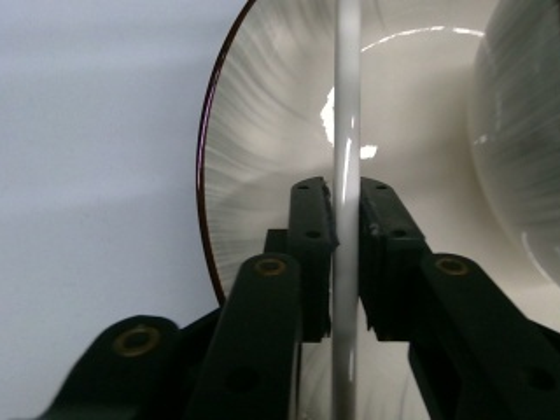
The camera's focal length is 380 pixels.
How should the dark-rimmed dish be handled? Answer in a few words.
Gently, to avoid chipping it
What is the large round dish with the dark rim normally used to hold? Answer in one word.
Food
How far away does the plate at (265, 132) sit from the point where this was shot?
around 11.1 cm
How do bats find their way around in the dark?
Many bats make high-pitched calls and listen for the echoes.
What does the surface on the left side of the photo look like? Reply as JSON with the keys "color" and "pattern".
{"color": "pale bluish white", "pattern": "plain"}
